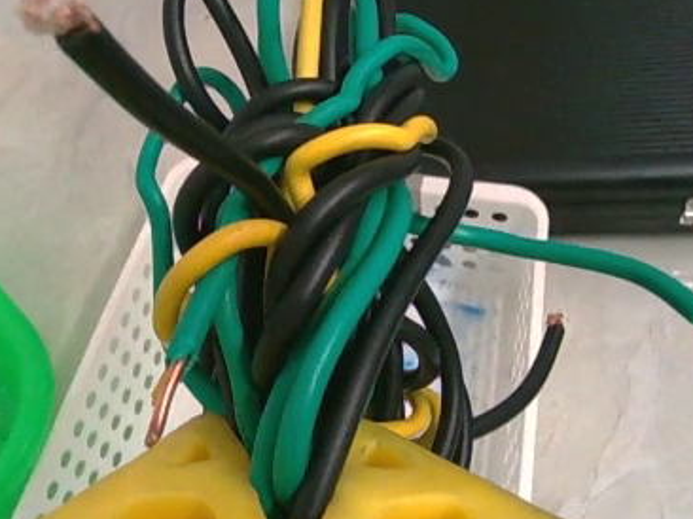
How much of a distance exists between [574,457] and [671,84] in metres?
0.216

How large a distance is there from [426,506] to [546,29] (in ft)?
1.460

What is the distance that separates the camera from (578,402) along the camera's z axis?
41.2 cm

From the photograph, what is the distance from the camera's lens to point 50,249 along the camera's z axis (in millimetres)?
508

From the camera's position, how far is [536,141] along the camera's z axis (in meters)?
0.423

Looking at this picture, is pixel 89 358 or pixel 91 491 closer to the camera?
pixel 91 491

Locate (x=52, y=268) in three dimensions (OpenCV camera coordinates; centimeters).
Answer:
(-20.2, 0.6, 49.9)

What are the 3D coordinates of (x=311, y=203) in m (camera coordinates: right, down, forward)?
(-0.004, -0.006, 0.079)

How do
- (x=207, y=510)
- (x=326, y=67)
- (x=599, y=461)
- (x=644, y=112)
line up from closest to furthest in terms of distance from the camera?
(x=207, y=510) < (x=326, y=67) < (x=599, y=461) < (x=644, y=112)

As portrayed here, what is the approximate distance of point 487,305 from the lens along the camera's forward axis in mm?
442

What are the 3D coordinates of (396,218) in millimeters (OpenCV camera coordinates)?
(5, -5, 84)

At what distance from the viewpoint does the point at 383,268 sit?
0.081m

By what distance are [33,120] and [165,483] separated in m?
0.574

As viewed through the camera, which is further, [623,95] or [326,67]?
[623,95]

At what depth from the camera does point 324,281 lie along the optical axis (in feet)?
0.258

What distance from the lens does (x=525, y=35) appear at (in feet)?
1.535

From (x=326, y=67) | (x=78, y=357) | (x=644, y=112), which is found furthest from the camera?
(x=78, y=357)

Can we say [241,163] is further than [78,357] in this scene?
No

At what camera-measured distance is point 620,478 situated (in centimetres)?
38.9

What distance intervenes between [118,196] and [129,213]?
0.020 metres

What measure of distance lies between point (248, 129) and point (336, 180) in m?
0.013

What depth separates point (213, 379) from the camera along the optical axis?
94mm

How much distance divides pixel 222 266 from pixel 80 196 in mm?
485
